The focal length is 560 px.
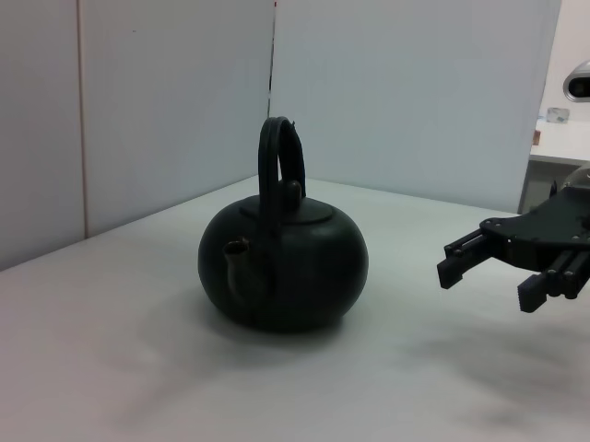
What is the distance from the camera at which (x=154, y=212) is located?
0.691 meters

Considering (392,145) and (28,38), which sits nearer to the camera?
(28,38)

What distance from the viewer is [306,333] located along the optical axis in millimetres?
426

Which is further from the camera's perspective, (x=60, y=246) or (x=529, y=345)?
(x=60, y=246)

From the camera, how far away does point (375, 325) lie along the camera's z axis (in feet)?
1.466

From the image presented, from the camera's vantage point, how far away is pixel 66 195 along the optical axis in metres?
0.557

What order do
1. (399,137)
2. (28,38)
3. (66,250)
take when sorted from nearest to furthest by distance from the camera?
1. (28,38)
2. (66,250)
3. (399,137)

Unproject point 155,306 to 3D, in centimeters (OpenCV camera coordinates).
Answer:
(-10.7, 6.7, 45.3)

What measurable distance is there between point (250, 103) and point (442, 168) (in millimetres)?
305

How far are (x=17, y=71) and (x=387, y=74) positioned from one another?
52.4 cm

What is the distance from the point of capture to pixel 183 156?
28.50 inches

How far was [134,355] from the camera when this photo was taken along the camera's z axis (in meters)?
0.382

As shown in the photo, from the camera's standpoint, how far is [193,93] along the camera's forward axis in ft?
2.345

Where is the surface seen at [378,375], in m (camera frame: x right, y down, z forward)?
(0.060, 0.103, 0.380)

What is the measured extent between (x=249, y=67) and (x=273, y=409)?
605mm

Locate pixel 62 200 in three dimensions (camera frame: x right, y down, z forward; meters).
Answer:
(-0.221, -0.022, 0.553)

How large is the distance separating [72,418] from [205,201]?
459mm

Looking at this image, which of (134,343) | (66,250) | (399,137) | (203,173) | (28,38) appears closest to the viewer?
(134,343)

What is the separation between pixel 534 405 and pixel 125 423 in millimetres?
250

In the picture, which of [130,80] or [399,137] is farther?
[399,137]

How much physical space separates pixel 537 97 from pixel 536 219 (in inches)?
17.51

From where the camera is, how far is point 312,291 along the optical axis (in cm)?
39.5

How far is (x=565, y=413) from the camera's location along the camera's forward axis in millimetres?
353
